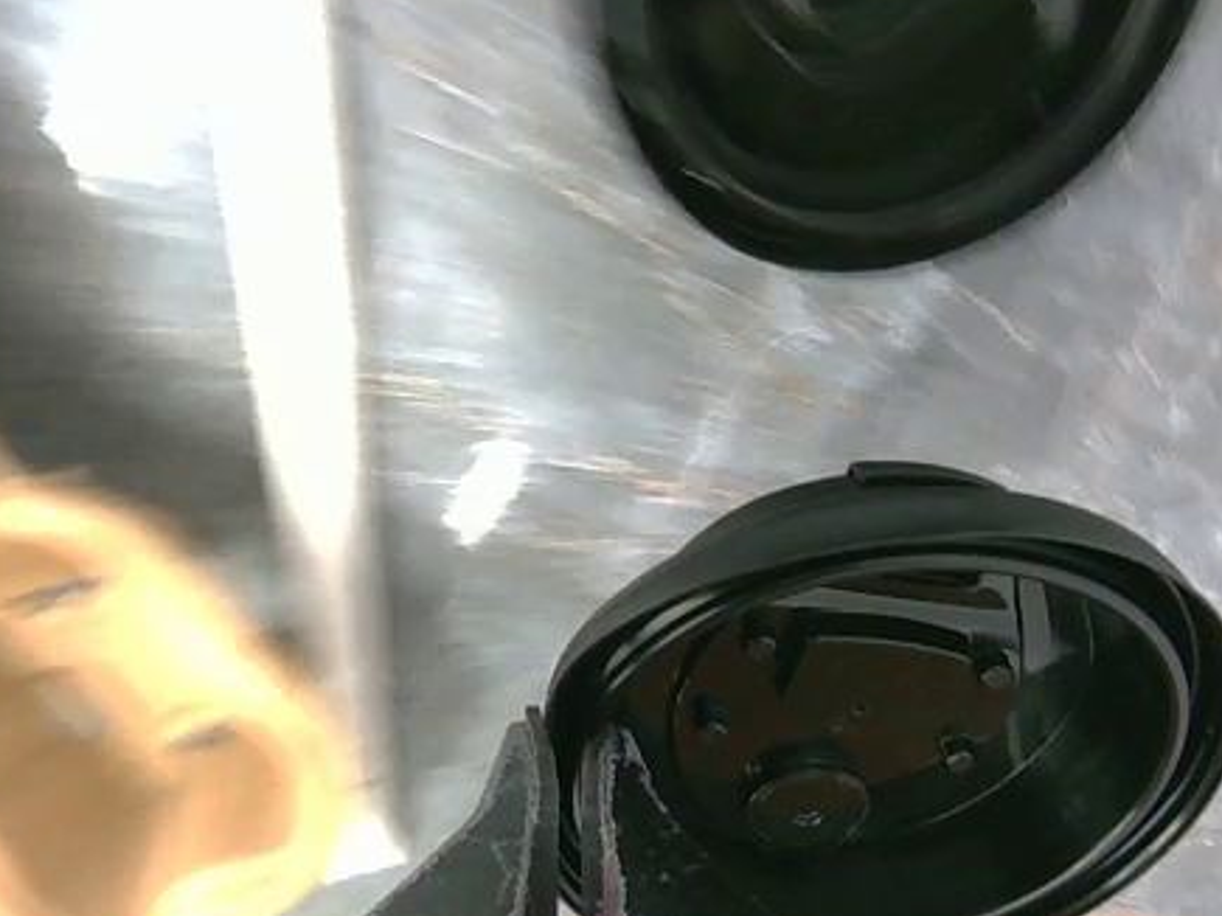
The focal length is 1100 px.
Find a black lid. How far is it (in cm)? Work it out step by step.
Pixel: (855, 94)
Endpoints: (619, 96), (1144, 96)
Span in the image = 1144 - 619 = 525 px
Physical span ≈ 7.9 cm
Depth = focal length * physical span / span in the image = 1100 * 7.9 / 525 = 16.6 cm
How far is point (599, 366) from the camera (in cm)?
21.9
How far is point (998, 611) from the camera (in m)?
0.138
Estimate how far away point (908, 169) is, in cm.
18.0
